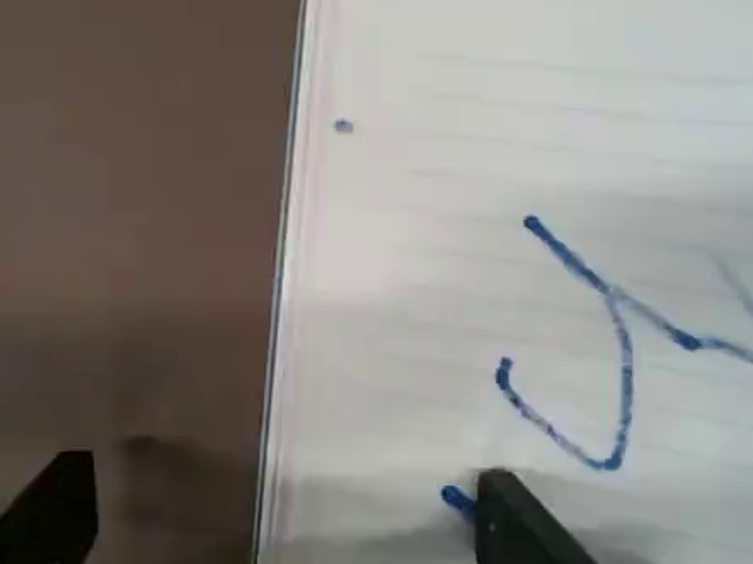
### distance left right from fingers to the notebook, in m? Positive means right.
+0.059

### To line the tool tip up with the notebook, do you move up or down in the image?
up

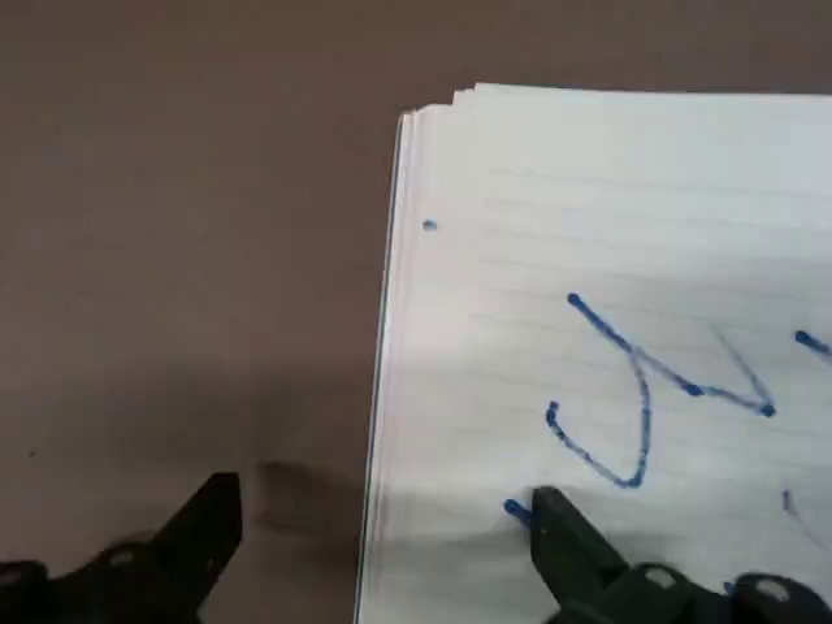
### distance left right from fingers to the notebook, in m? Count right as positive.
+0.059

### To line the tool tip up with the notebook, do you move up or down in the image?
up

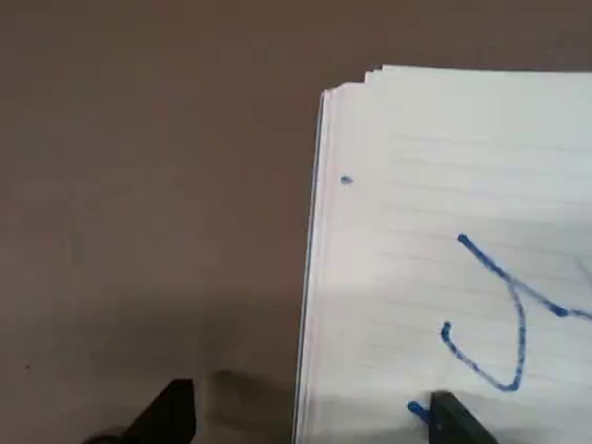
### distance left right from fingers to the notebook, in m? Count right as positive.
+0.059

### To line the tool tip up with the notebook, do you move up or down in the image?
up

